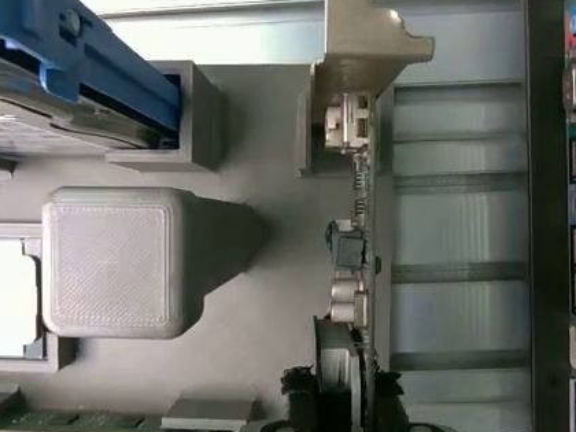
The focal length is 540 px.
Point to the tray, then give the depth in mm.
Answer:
(251, 310), 240 mm

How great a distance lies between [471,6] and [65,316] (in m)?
0.211

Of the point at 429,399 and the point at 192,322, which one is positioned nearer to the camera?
the point at 192,322

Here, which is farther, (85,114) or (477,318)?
(477,318)

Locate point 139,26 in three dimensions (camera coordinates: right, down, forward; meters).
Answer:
(-0.068, -0.086, 0.251)

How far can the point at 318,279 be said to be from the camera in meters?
0.237

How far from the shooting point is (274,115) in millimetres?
239

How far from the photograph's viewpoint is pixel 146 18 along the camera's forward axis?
251 millimetres

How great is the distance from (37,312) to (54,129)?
0.105m

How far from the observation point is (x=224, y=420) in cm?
21.6

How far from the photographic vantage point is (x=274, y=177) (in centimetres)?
23.9

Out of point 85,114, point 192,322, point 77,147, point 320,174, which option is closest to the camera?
point 192,322

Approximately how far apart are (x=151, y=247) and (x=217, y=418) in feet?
0.458

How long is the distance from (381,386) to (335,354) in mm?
15

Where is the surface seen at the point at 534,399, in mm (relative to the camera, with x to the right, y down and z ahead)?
(103, 77, 218)

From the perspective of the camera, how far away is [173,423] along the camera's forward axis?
0.717 ft

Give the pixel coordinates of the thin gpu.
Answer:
[349, 269]

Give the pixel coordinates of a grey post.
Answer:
(121, 264)

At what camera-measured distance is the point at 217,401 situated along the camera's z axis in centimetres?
23.6

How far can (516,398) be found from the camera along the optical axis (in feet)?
0.762
